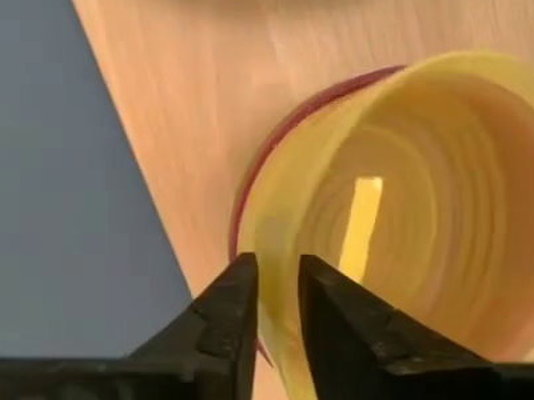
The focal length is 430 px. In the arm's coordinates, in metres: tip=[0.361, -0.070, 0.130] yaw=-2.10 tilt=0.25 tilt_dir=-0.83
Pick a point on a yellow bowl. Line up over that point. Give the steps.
Yellow bowl: at (447, 210)
Spot straight below the gripper: (278, 270)
Offset right in the image ≈ 0.071 m
Offset up in the image ≈ 0.008 m
Image right, in the arm's axes = (cos(yaw), sin(yaw)) = (cos(-2.10), sin(-2.10)) = (-0.505, -0.863)
Image up, in the arm's axes = (-sin(yaw), cos(yaw)) = (0.863, -0.505)
Move = offset right × image right + offset up × image up = 0.071 × (-0.505, -0.863) + 0.008 × (0.863, -0.505) = (-0.029, -0.065) m
Goal = tip + move = (0.361, -0.070) + (-0.029, -0.065) = (0.332, -0.135) m
Length of the move = √((-0.029)² + (-0.065)²) = 0.071 m
Lined up already (within 0.02 m)? 0.071 ≥ 0.02, so no
